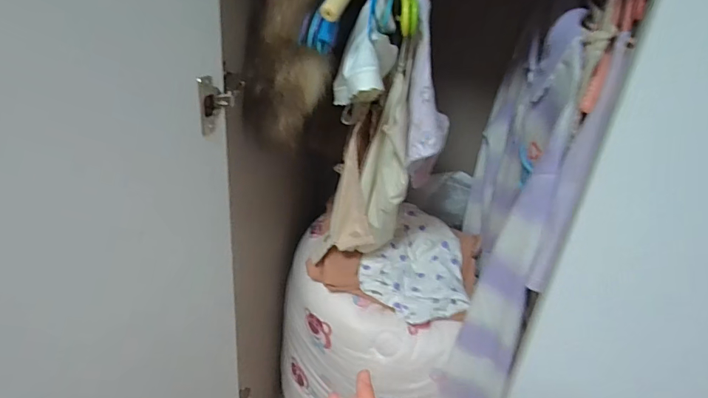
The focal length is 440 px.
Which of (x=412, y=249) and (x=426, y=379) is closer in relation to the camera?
(x=426, y=379)

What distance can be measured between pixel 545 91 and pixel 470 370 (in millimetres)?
427

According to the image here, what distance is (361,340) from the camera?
0.757 meters

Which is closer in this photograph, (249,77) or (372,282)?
(249,77)

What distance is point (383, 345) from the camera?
0.756 metres

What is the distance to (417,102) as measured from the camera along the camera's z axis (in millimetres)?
560

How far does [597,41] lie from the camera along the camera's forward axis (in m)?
0.483

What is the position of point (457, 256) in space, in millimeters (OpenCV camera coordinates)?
(201, 111, 858)

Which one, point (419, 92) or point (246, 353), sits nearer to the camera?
point (419, 92)

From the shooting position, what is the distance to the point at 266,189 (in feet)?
3.057

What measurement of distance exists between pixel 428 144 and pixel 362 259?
12.84 inches

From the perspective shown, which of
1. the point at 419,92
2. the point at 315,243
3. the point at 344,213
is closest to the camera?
the point at 419,92

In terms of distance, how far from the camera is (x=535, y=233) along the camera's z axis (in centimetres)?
55.1

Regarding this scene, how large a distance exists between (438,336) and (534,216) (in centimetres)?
31.9

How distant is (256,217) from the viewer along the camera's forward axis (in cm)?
94.5

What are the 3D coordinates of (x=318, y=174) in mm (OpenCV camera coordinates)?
(-79, -55, 982)

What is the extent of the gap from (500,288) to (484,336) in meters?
0.090

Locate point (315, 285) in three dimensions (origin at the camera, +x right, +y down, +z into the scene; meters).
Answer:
(-0.070, 0.155, 0.798)

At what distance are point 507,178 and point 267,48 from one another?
0.464m

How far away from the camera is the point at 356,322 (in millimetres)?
749

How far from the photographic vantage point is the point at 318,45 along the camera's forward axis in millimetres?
554

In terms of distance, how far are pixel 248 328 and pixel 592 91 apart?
2.654 ft

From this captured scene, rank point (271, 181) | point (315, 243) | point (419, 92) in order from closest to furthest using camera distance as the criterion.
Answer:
point (419, 92), point (315, 243), point (271, 181)
